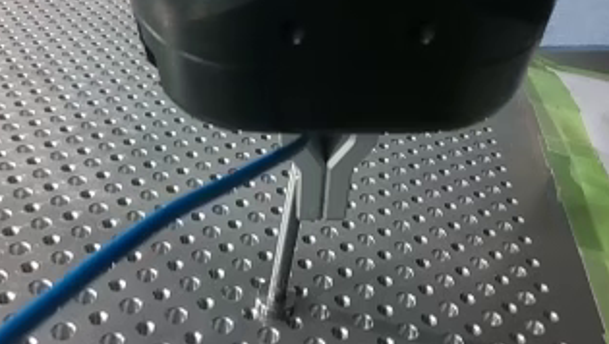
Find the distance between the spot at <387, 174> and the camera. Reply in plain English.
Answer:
It's roughly 377 mm from the lens.
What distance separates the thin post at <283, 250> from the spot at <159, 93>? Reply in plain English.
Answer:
About 223 mm apart.
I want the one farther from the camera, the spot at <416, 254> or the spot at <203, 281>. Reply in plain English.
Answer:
The spot at <416, 254> is the more distant one.
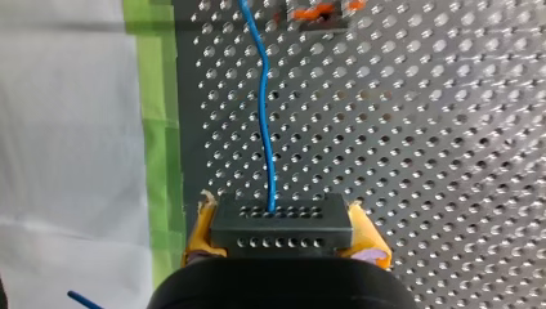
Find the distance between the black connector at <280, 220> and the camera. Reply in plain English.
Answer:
It's roughly 113 mm from the lens.
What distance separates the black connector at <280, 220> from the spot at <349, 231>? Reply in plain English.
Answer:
About 20 mm apart.
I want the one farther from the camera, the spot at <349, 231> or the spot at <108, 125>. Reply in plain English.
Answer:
The spot at <108, 125> is the more distant one.
